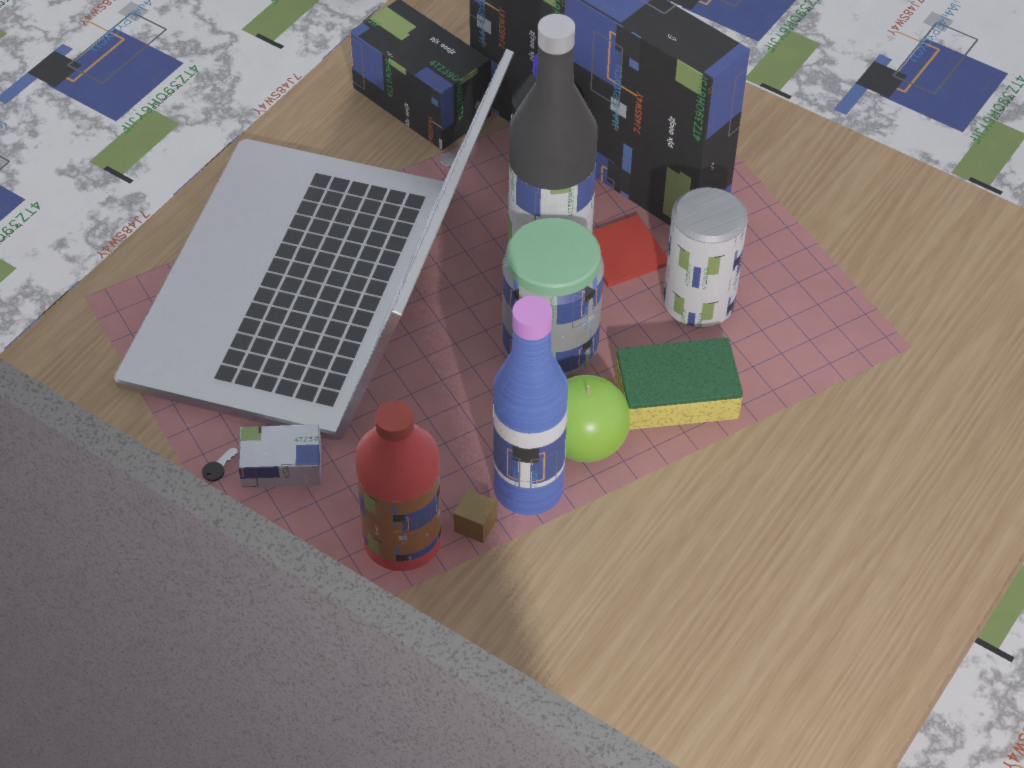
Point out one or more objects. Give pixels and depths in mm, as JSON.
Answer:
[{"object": "box", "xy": [419, 72], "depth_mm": 1875}, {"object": "tile", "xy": [628, 251], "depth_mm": 1827}]

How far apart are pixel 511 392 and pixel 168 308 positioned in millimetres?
399

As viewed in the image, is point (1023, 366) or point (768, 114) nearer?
point (1023, 366)

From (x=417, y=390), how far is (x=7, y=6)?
68.32 inches

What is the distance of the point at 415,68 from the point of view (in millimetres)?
1878

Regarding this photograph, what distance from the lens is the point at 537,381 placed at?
152.4 cm

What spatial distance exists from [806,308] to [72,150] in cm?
153.5

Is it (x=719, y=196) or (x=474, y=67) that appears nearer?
(x=719, y=196)

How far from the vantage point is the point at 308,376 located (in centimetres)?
172.4

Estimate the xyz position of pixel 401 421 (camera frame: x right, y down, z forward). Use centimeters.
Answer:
(-8.5, 2.9, 149.9)

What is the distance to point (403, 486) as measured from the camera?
1.52 metres

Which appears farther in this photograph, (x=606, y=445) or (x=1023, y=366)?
(x=1023, y=366)

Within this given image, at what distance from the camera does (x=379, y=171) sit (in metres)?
1.88

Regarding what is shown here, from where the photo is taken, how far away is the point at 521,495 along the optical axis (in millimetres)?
1627

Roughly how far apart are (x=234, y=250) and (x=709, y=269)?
44.5cm

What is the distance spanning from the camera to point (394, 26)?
1915 mm

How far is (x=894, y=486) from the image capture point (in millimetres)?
1670

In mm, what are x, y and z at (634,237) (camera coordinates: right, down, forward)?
(115, -138, 1838)
